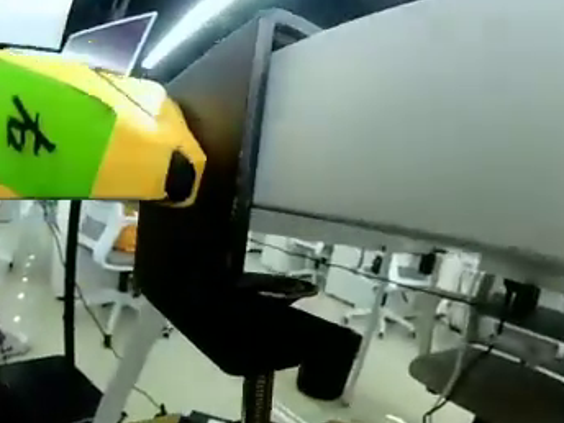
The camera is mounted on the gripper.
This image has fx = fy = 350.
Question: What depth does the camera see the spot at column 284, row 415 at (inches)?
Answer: about 44.9 in

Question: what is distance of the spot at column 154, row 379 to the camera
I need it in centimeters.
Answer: about 118.7 cm

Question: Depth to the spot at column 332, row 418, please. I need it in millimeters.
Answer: about 1160 mm

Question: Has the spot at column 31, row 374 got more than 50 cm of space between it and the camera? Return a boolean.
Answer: true

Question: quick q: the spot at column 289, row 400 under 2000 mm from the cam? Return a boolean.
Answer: true

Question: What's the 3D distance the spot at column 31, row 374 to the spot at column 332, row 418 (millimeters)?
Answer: about 1116 mm

